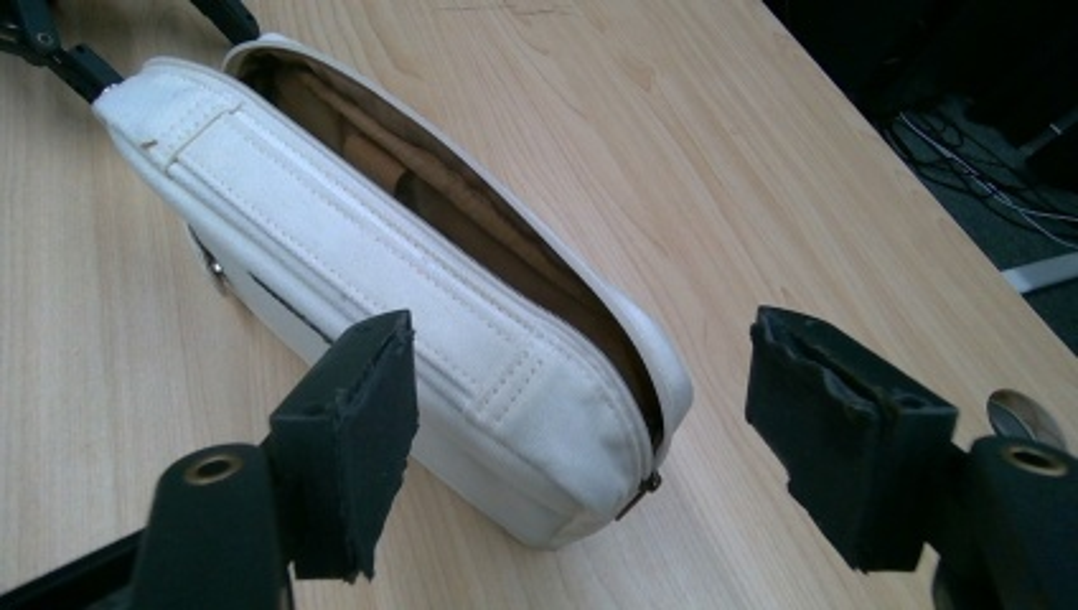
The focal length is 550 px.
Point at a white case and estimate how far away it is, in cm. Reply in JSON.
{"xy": [545, 374], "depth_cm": 14.7}
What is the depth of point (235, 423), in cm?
21.9
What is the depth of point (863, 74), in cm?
145.9
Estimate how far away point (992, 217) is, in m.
1.580
